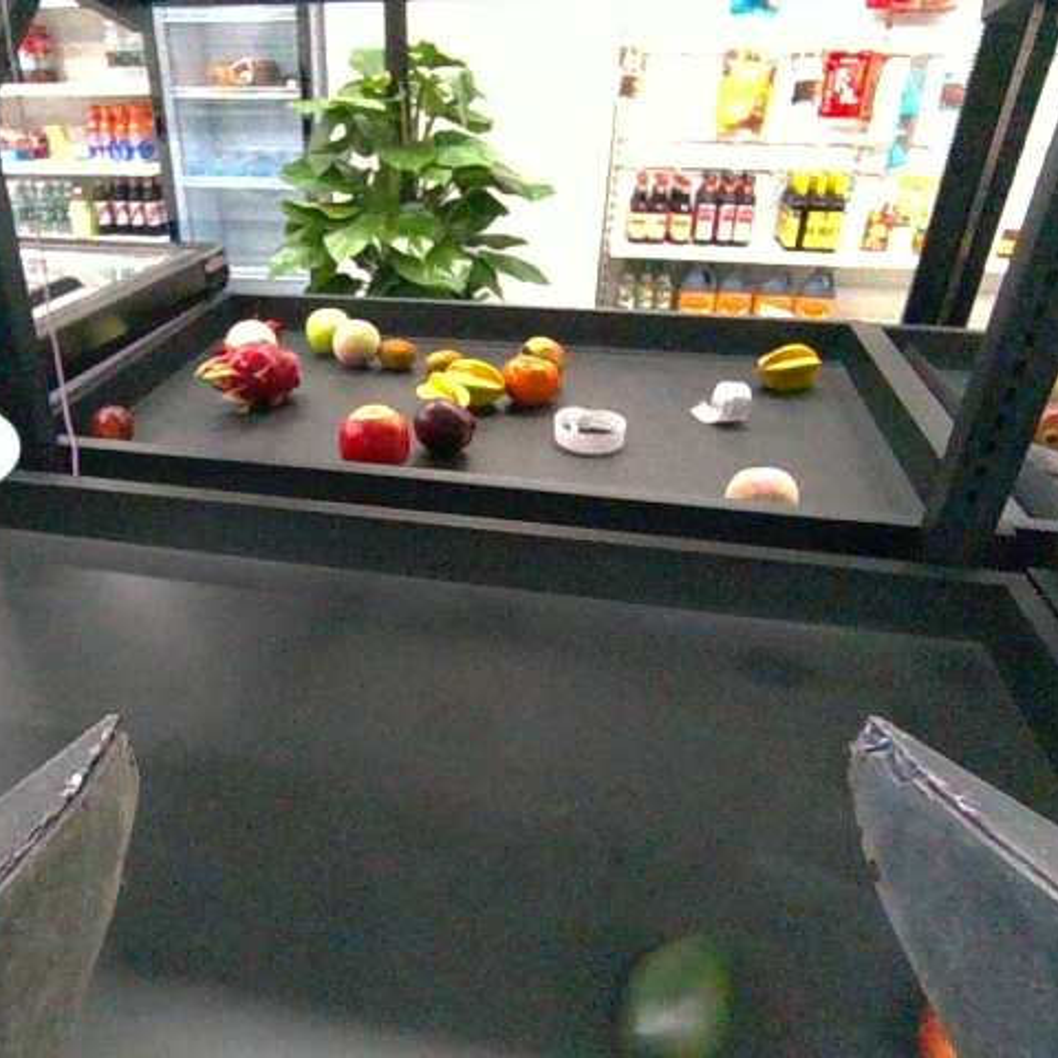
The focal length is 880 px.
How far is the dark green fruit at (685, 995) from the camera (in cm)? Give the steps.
Actual size ≈ 6.2 cm
Edges: (622, 995), (735, 995)
Size in the image = 735 - 622 = 113 px
Distance from the camera = focal length * actual size / size in the image = 880 * 6.2 / 113 = 48.3 cm
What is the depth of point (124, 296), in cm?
139.8
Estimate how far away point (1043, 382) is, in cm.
74.6
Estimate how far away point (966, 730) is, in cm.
72.4
